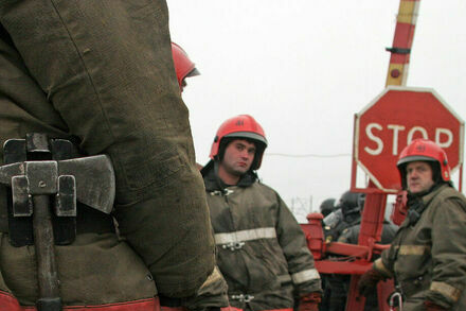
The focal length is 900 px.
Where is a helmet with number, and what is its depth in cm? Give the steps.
Pixel: (239, 133)
Edge pixels: (214, 137), (266, 137)
Size in the image = 266 - 214 = 52 px
Real size ≈ 26.5 cm
Depth = focal length * real size / size in the image = 900 * 26.5 / 52 = 458.7 cm
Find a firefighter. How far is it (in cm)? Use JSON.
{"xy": [258, 287], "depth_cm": 449.4}
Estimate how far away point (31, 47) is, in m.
2.300
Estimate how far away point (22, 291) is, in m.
2.335
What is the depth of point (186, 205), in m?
2.399
